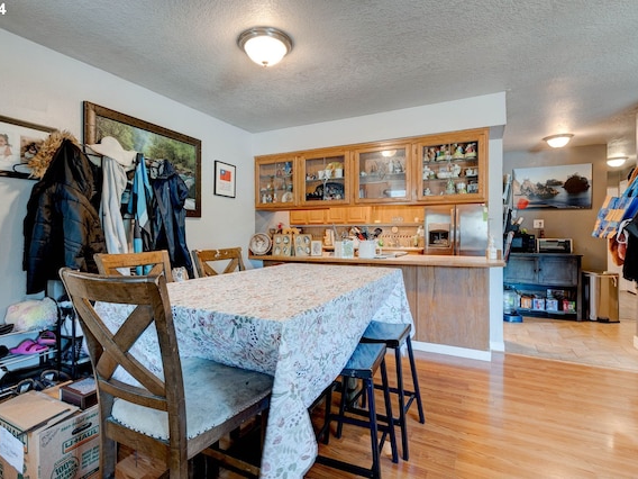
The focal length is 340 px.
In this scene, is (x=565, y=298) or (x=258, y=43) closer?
(x=258, y=43)

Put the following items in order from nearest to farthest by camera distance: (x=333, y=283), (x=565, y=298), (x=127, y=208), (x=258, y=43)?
(x=333, y=283) → (x=258, y=43) → (x=127, y=208) → (x=565, y=298)

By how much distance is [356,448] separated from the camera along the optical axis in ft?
5.92

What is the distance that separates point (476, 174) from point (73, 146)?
3.24 m

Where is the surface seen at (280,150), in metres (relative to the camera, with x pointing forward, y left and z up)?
(4.12, 0.48, 1.10)

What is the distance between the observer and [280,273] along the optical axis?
6.63ft

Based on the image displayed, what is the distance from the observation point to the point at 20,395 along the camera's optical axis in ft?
5.49

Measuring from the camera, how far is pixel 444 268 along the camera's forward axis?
3.18m

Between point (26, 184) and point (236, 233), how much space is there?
81.3 inches

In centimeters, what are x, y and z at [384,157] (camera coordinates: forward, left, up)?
(363, -71, 88)

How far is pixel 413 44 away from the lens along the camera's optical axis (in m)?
2.24

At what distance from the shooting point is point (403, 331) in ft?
5.94

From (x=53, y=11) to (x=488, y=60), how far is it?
2.79 meters

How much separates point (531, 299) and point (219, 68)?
4890 millimetres

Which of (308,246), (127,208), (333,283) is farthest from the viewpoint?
(308,246)

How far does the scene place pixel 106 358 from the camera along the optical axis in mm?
1072

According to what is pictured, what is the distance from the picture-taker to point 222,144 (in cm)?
380

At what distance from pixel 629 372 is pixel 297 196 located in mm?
3487

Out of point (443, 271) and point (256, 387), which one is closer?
point (256, 387)

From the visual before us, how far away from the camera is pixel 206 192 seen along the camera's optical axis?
11.6 feet

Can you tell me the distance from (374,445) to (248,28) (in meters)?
2.35

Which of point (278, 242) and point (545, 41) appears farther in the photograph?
point (278, 242)

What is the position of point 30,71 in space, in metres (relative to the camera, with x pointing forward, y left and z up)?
(2.16, 1.88, 1.09)
